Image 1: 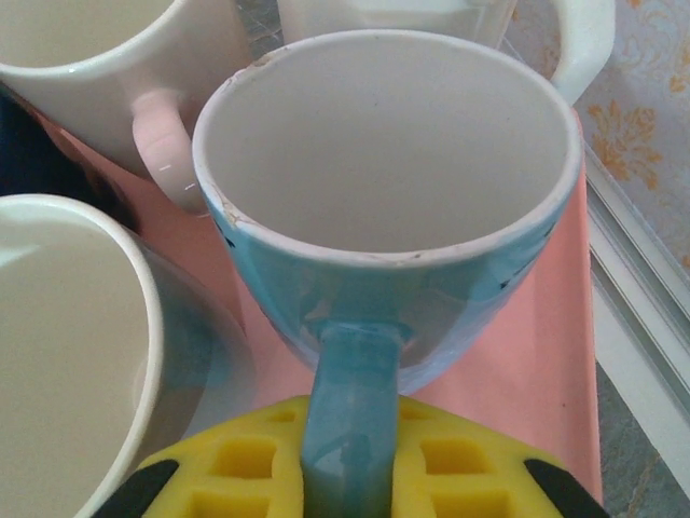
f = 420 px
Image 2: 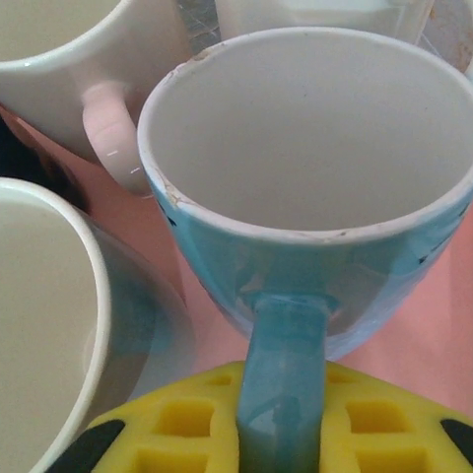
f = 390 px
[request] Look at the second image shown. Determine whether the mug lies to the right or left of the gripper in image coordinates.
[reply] Left.
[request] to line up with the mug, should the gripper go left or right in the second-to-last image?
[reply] Left.
